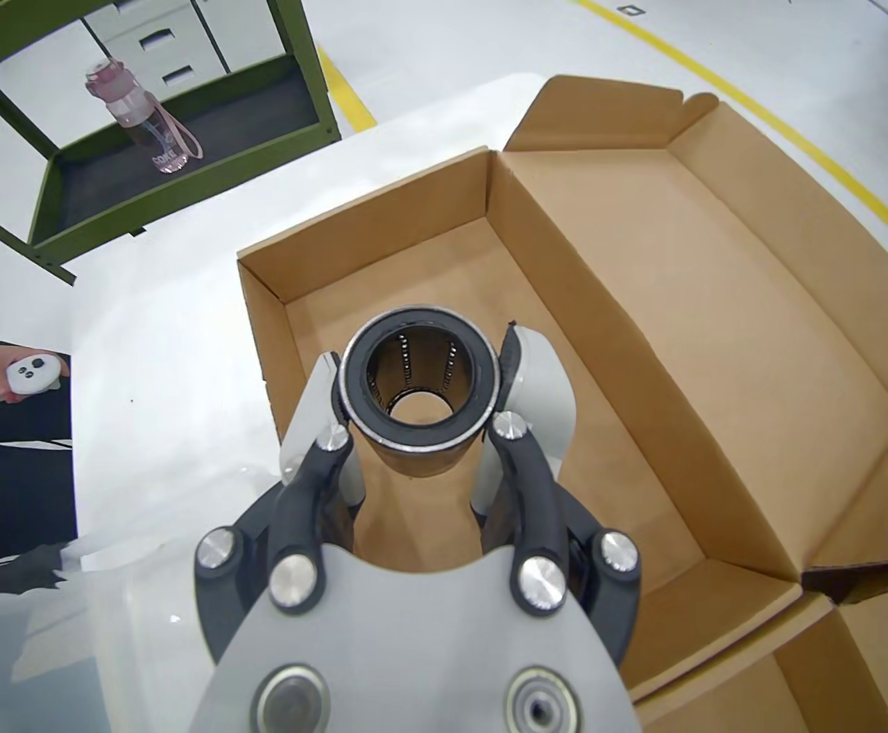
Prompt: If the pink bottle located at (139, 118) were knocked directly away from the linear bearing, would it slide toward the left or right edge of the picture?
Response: left

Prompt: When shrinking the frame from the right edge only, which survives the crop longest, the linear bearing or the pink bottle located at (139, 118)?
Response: the pink bottle

